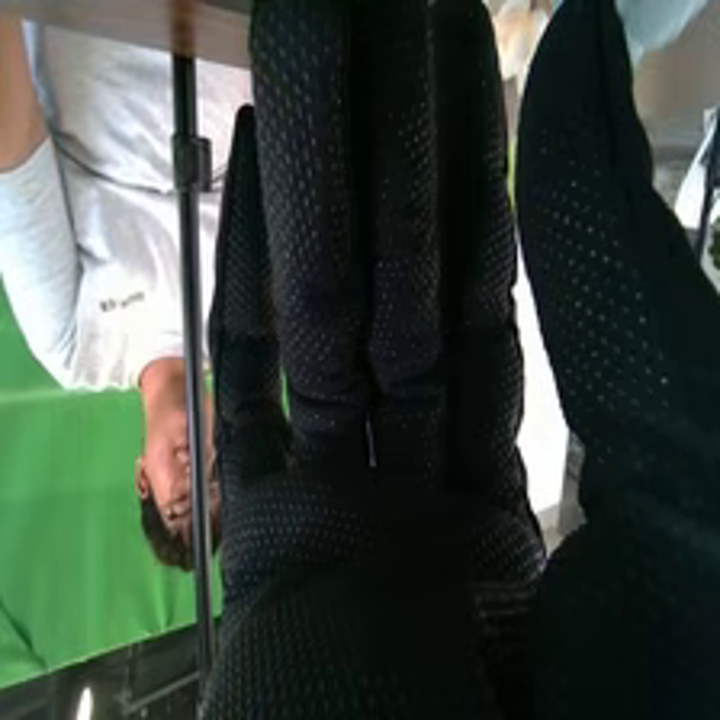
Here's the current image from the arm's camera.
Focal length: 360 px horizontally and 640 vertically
- more distant: the spot at x=40, y=233 or the spot at x=117, y=538: spot at x=117, y=538
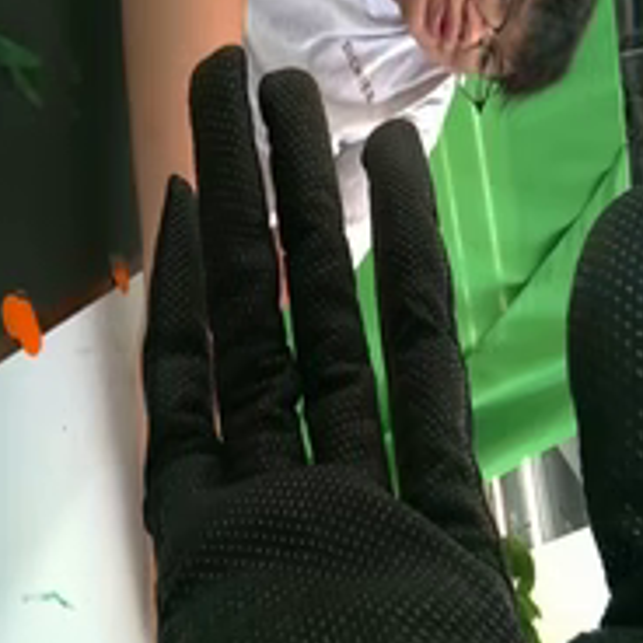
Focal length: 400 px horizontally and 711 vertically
- more distant: the spot at x=630, y=12 or the spot at x=40, y=274: spot at x=630, y=12
